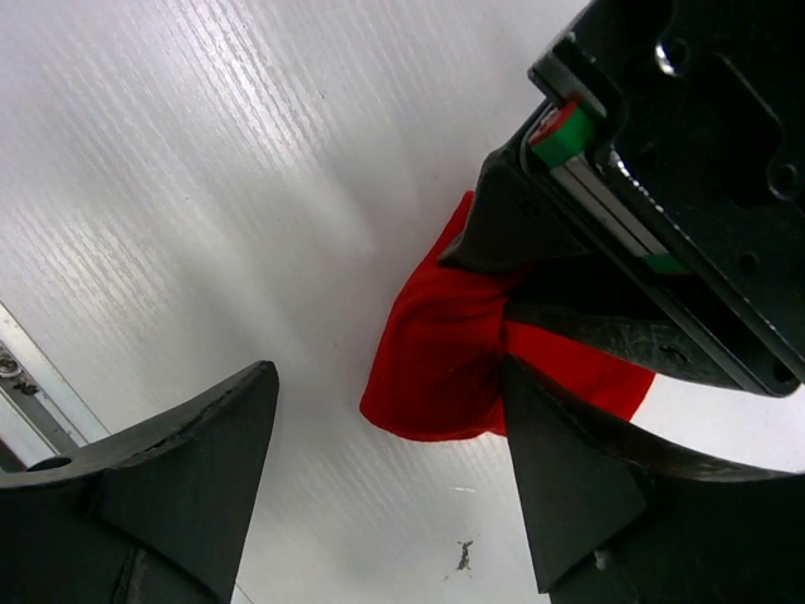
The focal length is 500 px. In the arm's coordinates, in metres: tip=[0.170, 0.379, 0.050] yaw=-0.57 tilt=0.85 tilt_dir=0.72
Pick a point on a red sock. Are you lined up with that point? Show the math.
Red sock: at (434, 352)
Where the gripper would land if it went straight down: (381, 365)
Error right in the picture ≈ 0.013 m
Error up in the picture ≈ 0.005 m
Picture right, in the arm's axes = (cos(yaw), sin(yaw)) = (cos(-0.57), sin(-0.57)) = (0.842, -0.540)
Picture up, in the arm's axes = (-sin(yaw), cos(yaw)) = (0.540, 0.842)
Move = error right · picture right + error up · picture up = 0.013 · (0.842, -0.540) + 0.005 · (0.540, 0.842) = (0.014, -0.003) m
New position = tip + move = (0.170, 0.379) + (0.014, -0.003) = (0.184, 0.376) m
Distance to move = √(0.014² + (-0.003)²) = 0.014 m
Lined up (within 0.02 m)? 0.014 < 0.02, so yes
